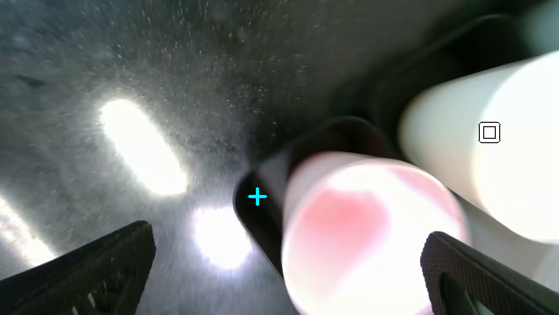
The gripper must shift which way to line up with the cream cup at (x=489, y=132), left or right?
Right
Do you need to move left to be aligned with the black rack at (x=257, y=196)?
Yes
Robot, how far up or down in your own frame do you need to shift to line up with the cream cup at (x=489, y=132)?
Up: 0.033 m
